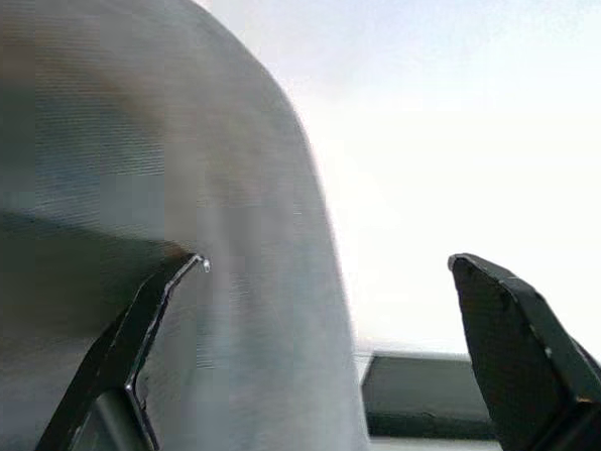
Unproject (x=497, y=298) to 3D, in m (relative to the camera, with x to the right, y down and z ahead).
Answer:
(0.042, 0.015, 0.087)

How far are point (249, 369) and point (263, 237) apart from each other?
0.145 feet

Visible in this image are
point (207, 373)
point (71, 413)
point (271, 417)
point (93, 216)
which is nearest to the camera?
point (71, 413)

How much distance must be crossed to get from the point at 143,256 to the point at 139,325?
0.028 m

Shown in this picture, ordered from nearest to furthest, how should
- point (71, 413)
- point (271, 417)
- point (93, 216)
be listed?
point (71, 413)
point (93, 216)
point (271, 417)

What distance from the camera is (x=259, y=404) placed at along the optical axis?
135 millimetres

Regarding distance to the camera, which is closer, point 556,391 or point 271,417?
point 556,391

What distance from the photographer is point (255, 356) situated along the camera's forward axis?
134 millimetres

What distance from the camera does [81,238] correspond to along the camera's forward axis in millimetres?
92

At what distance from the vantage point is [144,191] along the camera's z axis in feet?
0.324

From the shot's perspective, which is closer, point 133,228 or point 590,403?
point 590,403

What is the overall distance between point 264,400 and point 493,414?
0.075 m

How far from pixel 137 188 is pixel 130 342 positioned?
0.129 feet

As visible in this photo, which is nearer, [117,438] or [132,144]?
[117,438]

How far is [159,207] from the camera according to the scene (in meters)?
0.103

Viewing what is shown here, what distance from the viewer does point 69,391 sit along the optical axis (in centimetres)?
6.5

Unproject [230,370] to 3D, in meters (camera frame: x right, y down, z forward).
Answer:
(-0.021, 0.044, 0.123)

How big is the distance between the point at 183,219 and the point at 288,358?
6.8 centimetres

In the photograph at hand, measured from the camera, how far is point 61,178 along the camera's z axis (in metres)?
0.087

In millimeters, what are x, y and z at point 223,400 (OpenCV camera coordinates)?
(-23, 52, 121)

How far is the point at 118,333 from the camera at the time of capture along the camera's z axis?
2.96 inches

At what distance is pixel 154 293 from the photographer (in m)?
0.083
